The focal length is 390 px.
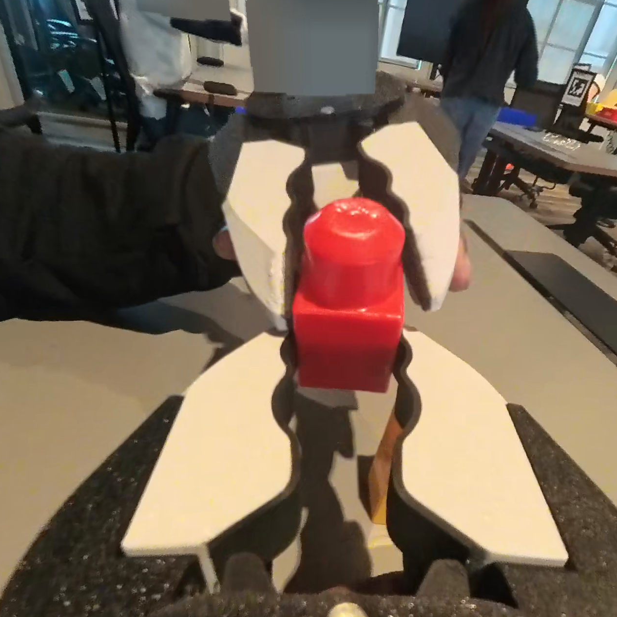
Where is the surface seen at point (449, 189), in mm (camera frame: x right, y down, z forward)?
(49, -40, 134)

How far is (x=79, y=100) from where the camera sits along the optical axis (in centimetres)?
423.6

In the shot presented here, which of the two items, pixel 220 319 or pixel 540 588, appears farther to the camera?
pixel 220 319

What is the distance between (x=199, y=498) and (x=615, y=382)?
41.9 cm

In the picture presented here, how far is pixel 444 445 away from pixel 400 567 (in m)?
0.162

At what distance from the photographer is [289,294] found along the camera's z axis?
0.118 meters

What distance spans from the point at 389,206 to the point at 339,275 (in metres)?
0.049

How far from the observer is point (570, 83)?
13.134 ft

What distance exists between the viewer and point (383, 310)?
0.348 feet

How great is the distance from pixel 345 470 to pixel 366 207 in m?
0.186

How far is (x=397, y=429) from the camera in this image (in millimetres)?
187

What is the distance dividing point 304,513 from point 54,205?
0.889 ft

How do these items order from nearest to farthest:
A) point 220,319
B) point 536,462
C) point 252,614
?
point 252,614 < point 536,462 < point 220,319

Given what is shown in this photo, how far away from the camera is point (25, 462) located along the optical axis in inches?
8.96

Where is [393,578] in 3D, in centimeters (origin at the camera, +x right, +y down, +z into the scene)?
(4.5, 14.0, 18.6)

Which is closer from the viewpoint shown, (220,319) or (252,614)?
(252,614)

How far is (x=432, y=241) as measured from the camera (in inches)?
4.68

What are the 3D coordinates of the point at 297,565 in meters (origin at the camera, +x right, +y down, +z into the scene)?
(-0.005, 0.132, 0.189)

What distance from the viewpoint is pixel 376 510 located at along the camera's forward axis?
205mm

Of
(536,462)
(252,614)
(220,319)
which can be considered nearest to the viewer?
(252,614)

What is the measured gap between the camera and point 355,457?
0.248 meters

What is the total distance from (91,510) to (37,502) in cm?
18.9

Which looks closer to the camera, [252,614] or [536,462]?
[252,614]
